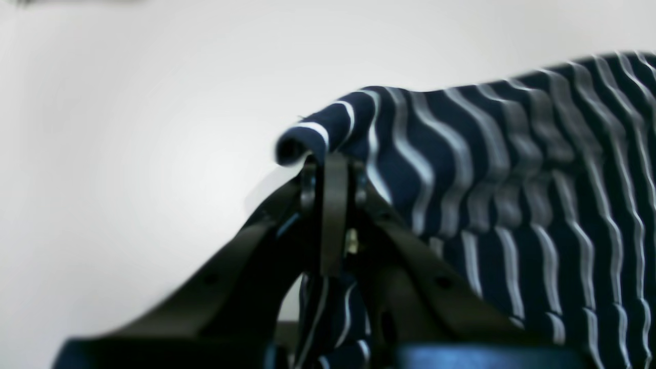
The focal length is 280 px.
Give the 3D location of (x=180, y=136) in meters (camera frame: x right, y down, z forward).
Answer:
(-0.113, -0.038, 0.205)

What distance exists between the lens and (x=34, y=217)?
183 mm

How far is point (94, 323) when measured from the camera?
0.177m

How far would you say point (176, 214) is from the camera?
0.196 m

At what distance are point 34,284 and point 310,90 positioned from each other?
0.228 m

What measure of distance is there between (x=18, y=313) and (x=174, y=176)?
0.126 meters

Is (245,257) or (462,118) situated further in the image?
(462,118)

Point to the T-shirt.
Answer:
[513, 169]

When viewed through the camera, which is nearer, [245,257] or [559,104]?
[245,257]

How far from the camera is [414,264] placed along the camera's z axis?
69 mm

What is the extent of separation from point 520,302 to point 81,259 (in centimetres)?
29.9

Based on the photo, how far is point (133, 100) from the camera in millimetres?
200

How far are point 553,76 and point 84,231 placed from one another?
35.5 centimetres

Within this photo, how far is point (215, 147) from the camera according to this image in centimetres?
20.8

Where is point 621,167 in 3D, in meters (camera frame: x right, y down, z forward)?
(0.219, -0.015, 0.207)

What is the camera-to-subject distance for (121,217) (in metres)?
0.192

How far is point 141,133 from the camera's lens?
0.657 feet
